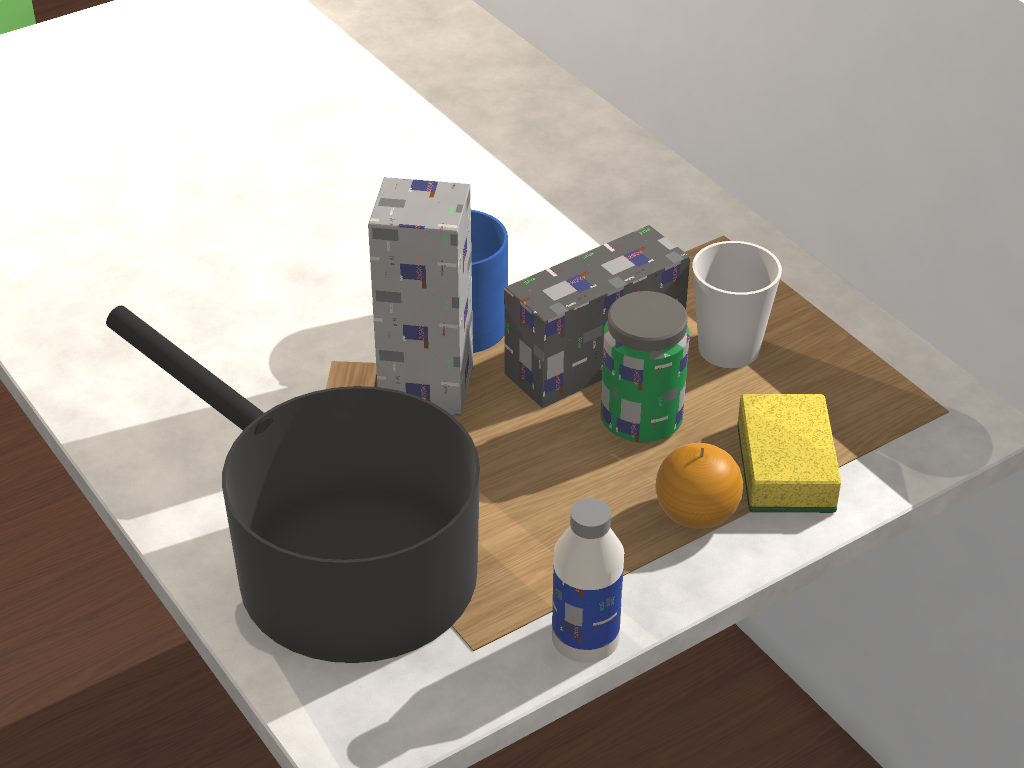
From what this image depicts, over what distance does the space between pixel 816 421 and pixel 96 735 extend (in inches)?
46.96

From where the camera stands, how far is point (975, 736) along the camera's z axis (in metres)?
2.171

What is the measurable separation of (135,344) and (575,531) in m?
0.417

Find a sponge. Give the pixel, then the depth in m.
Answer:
(788, 453), 1.588 m

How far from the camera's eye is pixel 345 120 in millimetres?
2050

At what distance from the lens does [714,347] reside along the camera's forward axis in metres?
1.717

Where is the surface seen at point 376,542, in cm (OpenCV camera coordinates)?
(-11.2, 13.1, 155.2)

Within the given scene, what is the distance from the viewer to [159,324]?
1779 millimetres

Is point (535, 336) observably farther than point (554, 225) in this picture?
No

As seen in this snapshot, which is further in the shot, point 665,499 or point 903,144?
point 903,144

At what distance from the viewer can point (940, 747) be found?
7.351 ft

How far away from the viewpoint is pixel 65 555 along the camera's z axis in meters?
2.647

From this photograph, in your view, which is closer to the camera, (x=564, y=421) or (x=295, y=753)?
(x=295, y=753)

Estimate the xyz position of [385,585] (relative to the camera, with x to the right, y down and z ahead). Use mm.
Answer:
(-95, 151, 1405)

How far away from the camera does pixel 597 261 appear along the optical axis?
1685 millimetres

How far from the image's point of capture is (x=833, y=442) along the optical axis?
1602 mm

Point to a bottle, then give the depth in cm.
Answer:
[587,585], 140.4 cm

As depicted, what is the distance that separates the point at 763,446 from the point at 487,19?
0.825 metres

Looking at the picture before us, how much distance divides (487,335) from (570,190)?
0.900 ft
